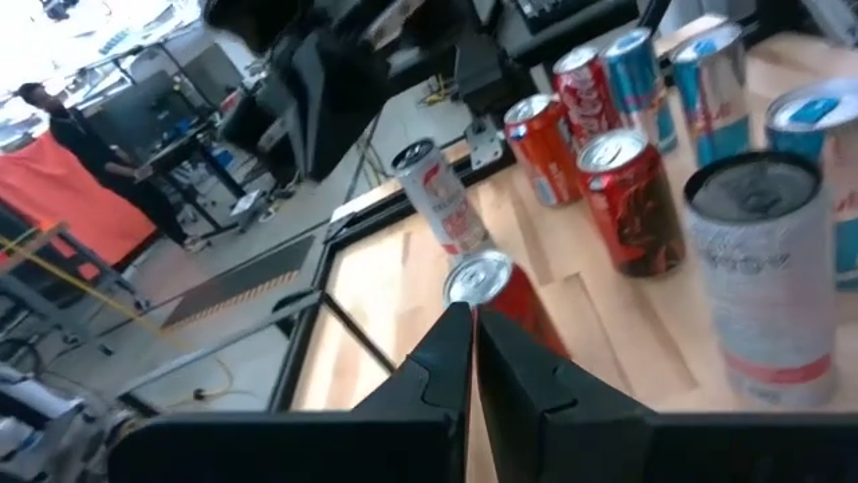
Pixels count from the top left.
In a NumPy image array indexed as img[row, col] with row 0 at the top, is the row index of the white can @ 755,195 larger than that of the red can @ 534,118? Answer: yes
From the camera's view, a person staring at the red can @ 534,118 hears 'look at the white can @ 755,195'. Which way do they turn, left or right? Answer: right
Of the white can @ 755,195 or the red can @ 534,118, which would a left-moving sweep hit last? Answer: the red can
